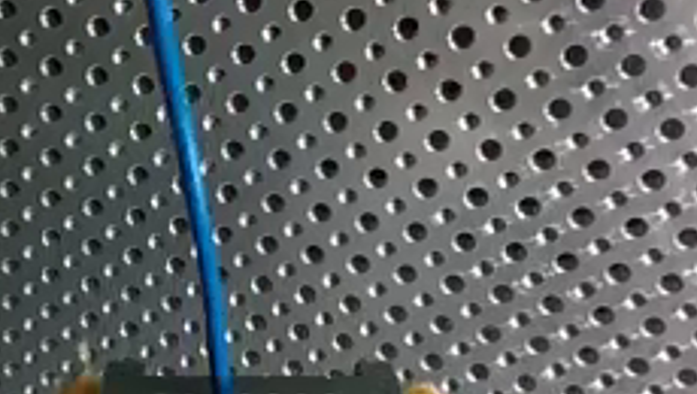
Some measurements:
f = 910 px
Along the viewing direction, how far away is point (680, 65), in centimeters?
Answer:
~34.6 centimeters
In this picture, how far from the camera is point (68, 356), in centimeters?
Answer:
~43.3 centimeters
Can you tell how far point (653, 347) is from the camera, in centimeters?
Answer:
~39.0 centimeters
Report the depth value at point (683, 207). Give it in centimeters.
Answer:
~36.6 centimeters
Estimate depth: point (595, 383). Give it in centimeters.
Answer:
~40.1 centimeters
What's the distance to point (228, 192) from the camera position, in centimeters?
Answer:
~39.2 centimeters
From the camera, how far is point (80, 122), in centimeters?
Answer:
~38.2 centimeters
